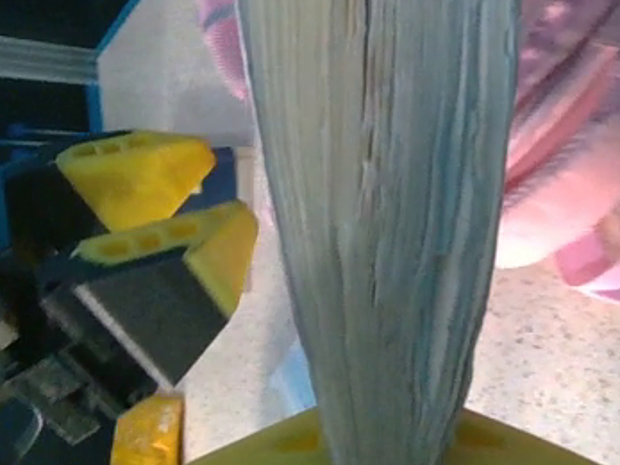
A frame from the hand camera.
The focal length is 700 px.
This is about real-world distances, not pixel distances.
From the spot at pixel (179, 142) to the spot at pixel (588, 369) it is 229 mm.
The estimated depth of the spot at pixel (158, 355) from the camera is 254 mm.
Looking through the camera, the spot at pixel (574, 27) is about 265 mm away.
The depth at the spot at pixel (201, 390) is 715 mm.
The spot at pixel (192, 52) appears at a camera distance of 727 mm.
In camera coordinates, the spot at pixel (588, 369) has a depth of 346 mm.
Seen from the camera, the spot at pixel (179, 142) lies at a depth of 318 mm.
